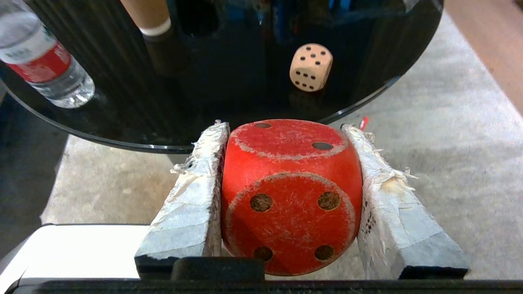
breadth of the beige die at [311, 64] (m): 0.054
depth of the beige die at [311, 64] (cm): 35.8
